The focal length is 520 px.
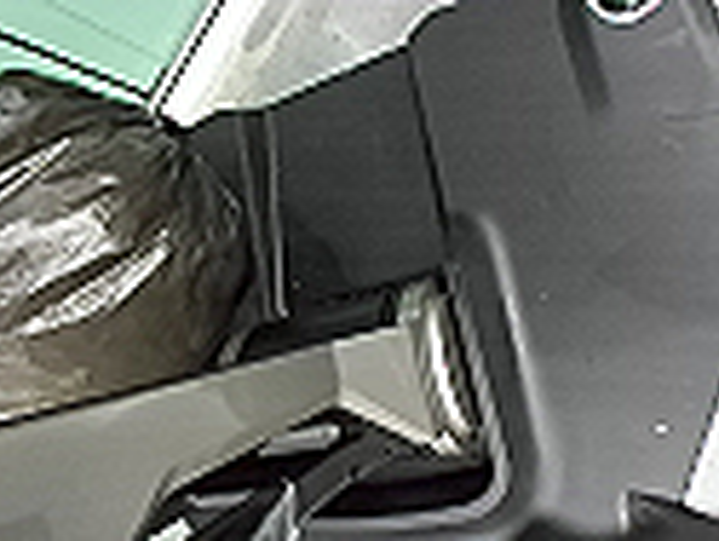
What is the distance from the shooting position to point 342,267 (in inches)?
18.69

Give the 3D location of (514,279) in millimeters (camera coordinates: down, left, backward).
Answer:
(7, -119, -393)

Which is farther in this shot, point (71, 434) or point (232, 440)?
point (232, 440)

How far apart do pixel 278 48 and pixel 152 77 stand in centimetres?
26.8

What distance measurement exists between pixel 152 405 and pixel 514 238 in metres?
0.300

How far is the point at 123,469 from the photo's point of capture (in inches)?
6.38

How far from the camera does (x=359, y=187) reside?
0.474 metres

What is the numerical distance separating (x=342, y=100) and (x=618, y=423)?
35.8 cm

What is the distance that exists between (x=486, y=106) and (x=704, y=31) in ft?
0.526

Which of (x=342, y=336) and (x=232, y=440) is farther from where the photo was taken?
(x=342, y=336)

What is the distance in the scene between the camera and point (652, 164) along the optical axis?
364 mm

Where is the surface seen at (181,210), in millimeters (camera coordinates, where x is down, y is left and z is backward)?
(-41, 120, -358)

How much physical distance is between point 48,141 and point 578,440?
1.312ft

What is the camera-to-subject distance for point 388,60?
0.468m

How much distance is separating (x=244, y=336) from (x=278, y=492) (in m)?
0.302

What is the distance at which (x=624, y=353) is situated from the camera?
1.173ft

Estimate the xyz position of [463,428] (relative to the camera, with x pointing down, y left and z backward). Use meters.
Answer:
(0.105, -0.069, -0.341)

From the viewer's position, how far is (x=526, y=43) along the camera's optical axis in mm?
411

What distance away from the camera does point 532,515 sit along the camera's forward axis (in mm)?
365

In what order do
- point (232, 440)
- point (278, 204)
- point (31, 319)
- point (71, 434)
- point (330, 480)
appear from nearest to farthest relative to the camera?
point (71, 434) < point (232, 440) < point (330, 480) < point (31, 319) < point (278, 204)

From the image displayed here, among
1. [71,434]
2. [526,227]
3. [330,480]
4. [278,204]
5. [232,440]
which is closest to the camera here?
[71,434]

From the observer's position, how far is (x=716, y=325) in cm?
33.6
